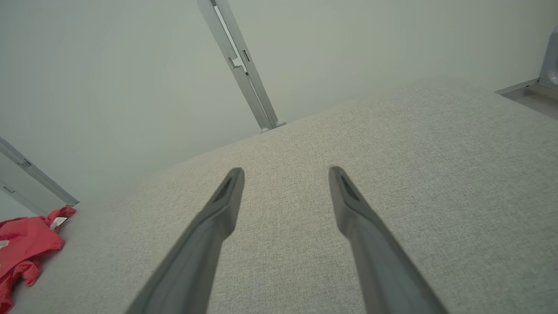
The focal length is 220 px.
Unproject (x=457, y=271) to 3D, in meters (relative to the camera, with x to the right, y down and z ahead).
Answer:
(0.139, 0.089, 0.162)

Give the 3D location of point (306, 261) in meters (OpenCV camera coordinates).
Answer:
(0.027, 0.103, 0.210)

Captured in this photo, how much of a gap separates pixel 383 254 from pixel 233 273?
20.5 cm

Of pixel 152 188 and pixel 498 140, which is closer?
pixel 498 140

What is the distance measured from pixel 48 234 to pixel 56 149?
60.6cm

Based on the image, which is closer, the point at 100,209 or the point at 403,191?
the point at 403,191

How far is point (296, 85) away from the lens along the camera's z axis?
0.701 metres

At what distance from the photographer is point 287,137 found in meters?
0.411

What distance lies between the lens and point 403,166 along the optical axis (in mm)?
252

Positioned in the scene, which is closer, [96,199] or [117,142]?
[96,199]

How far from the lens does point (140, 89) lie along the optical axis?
0.693 m

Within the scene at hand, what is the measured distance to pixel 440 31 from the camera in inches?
23.46

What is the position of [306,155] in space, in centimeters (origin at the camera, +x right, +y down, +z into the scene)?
(4.3, -0.2, 33.8)

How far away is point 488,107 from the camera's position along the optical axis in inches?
11.12

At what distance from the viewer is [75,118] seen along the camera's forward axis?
0.744m

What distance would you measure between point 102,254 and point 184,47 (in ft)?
1.850

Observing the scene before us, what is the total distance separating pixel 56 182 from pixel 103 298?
1001 millimetres

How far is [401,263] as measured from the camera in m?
0.060

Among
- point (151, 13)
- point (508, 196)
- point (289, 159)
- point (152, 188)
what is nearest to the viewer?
point (508, 196)

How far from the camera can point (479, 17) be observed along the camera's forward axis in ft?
1.874

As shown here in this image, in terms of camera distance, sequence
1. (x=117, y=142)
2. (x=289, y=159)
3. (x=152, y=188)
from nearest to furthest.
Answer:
1. (x=289, y=159)
2. (x=152, y=188)
3. (x=117, y=142)

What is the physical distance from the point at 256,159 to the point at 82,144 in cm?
83.8

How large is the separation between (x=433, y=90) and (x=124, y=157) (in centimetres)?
100.8
